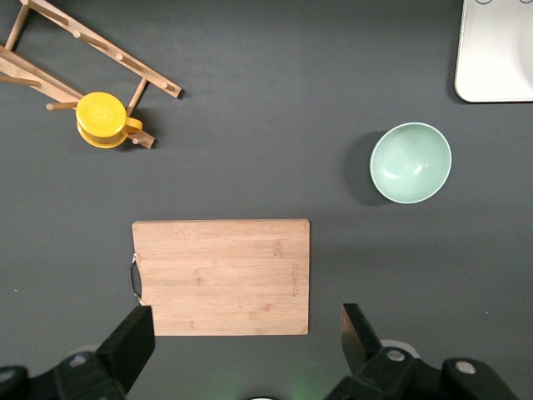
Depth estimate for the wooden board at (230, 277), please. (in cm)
62.2 cm or so.
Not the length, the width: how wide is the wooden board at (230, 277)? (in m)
The wooden board at (230, 277): about 0.325 m.
